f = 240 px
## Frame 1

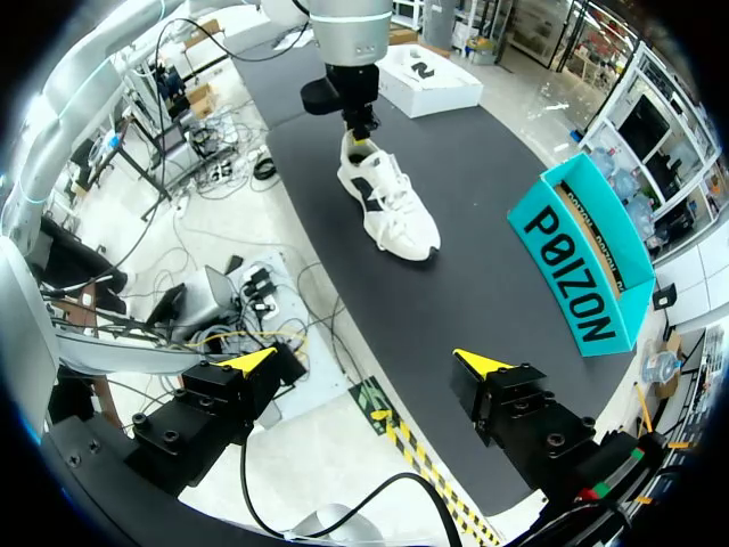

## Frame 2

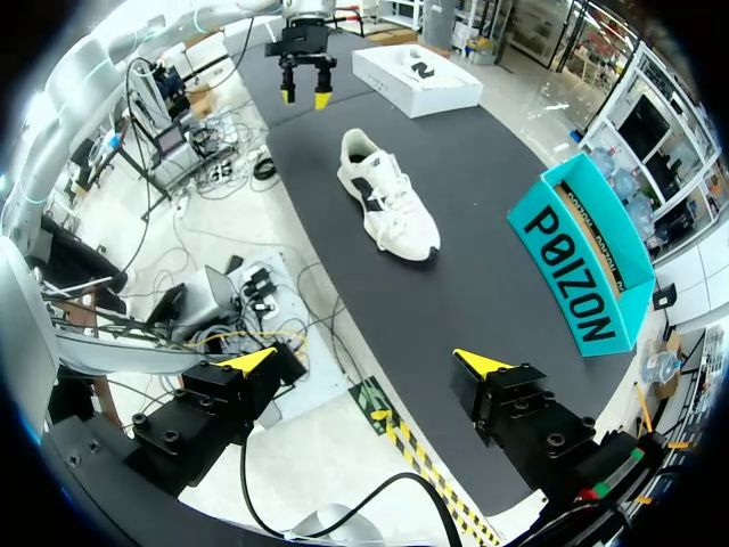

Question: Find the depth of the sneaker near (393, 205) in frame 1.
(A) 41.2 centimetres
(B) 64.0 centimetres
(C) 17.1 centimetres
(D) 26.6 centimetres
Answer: (A) 41.2 centimetres

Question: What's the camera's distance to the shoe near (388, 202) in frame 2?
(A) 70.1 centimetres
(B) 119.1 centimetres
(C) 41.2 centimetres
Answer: (C) 41.2 centimetres

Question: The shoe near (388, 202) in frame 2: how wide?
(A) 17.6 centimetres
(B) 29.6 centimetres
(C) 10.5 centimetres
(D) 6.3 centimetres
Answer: (C) 10.5 centimetres

